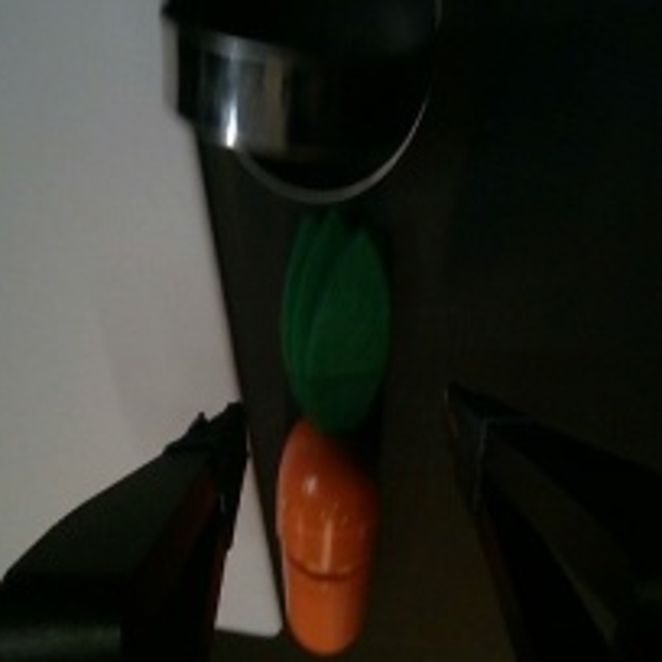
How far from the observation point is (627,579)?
0.072 m

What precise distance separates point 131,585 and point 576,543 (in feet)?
0.231

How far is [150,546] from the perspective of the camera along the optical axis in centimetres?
7.8

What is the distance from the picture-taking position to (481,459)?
12.0cm

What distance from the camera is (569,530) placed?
8.6 cm

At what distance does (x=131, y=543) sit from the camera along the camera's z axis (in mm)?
79

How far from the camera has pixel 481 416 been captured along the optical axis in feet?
0.395

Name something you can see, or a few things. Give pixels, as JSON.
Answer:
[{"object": "carrot", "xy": [329, 546]}]

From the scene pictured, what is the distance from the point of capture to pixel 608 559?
76mm

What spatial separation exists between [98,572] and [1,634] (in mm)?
14

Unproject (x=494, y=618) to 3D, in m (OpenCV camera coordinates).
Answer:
(0.066, 0.086, 0.201)

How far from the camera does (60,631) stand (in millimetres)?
68

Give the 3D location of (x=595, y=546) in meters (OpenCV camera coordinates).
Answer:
(0.041, 0.025, 0.079)
